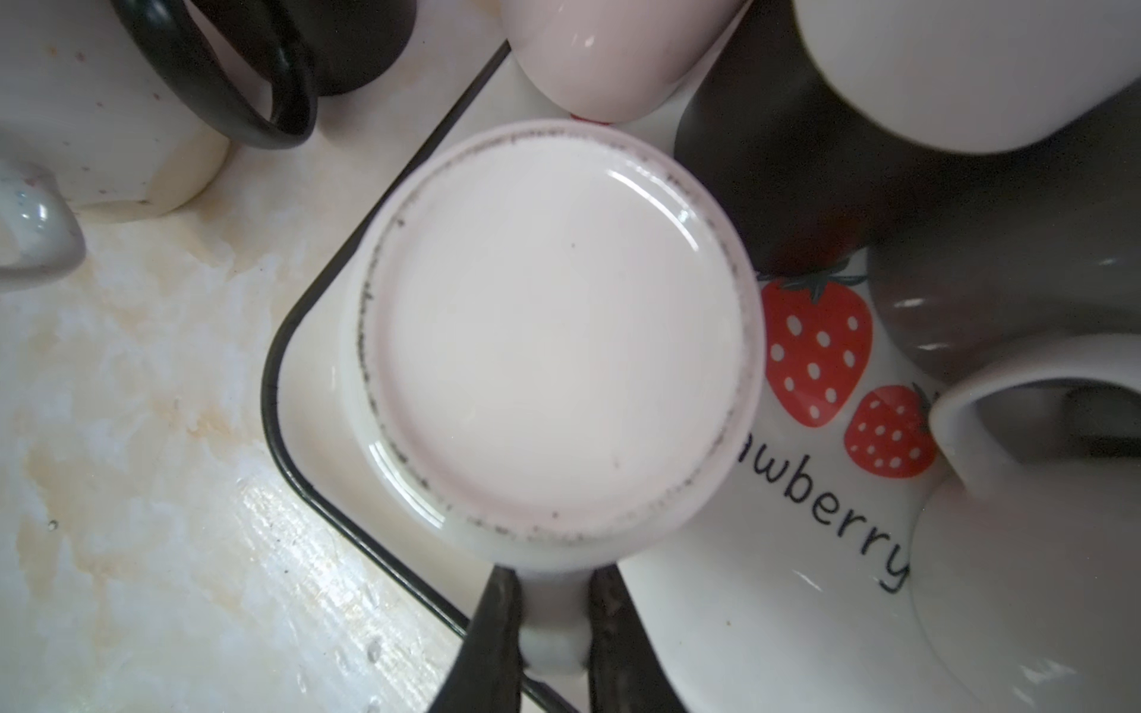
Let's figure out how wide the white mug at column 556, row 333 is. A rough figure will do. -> 7 centimetres
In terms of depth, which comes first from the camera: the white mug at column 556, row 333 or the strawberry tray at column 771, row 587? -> the white mug
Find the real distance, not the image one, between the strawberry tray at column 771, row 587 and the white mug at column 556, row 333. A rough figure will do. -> 14 centimetres
